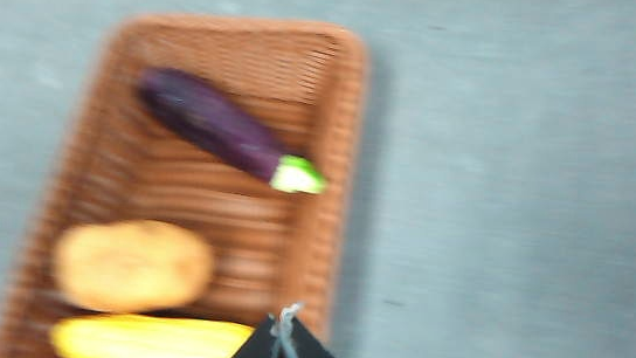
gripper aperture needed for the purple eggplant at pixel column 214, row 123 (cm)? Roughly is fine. 4 centimeters
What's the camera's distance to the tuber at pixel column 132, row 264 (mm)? 314 millimeters
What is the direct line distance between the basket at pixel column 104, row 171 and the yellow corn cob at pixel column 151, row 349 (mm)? 140 millimeters
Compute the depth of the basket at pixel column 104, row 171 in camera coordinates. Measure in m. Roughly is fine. 0.38 meters
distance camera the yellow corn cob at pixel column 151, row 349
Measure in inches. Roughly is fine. 12 inches
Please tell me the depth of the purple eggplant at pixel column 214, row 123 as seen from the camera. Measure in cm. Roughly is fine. 37 centimeters
